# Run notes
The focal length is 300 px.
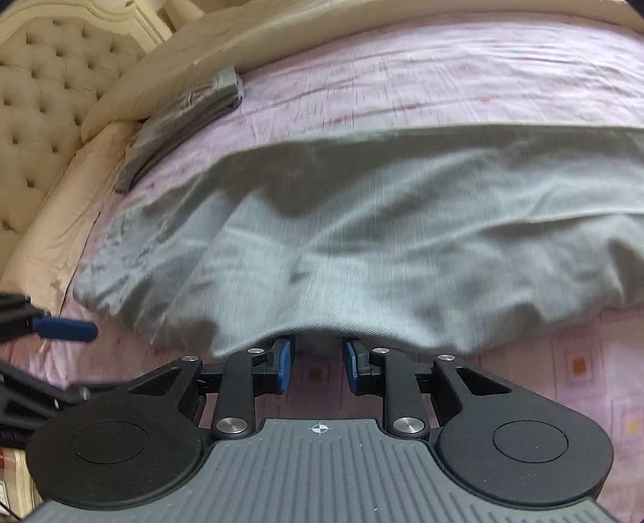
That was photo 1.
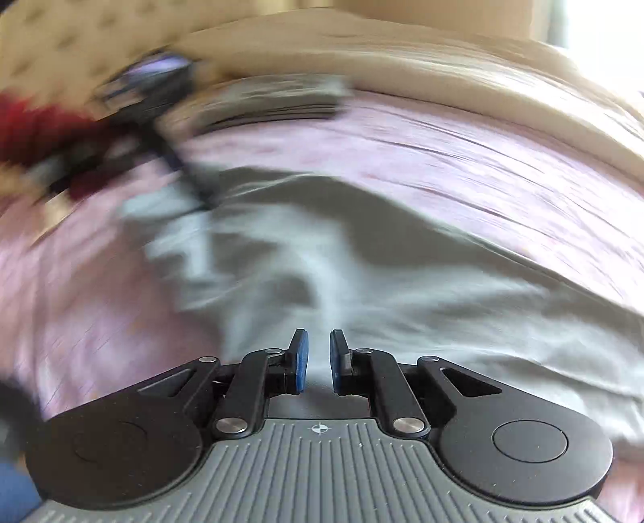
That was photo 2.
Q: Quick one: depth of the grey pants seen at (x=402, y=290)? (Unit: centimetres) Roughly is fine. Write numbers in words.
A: twenty-five centimetres
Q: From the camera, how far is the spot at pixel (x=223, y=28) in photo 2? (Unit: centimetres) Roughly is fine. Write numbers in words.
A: seventy-four centimetres
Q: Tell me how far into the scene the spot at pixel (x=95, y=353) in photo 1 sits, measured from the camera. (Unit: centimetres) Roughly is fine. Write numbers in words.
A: twenty-eight centimetres
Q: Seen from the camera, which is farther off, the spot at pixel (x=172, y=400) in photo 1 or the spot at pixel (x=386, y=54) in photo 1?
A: the spot at pixel (x=386, y=54) in photo 1
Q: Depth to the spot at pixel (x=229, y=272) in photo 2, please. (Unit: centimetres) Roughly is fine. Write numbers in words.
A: twenty-seven centimetres
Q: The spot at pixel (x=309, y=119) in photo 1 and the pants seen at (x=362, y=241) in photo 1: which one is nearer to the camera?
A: the pants seen at (x=362, y=241) in photo 1
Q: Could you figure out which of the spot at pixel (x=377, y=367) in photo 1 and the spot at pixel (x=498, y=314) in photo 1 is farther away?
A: the spot at pixel (x=498, y=314) in photo 1
